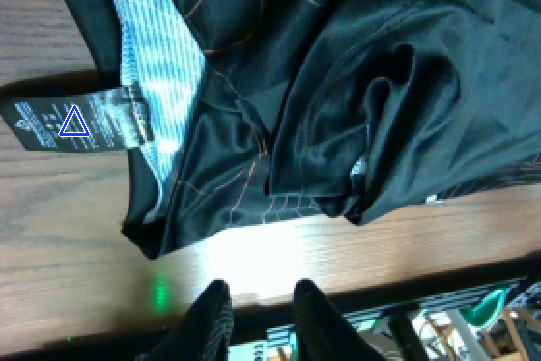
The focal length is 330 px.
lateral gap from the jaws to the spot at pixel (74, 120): left by 3.1 inches
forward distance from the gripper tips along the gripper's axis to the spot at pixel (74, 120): 2.5 inches
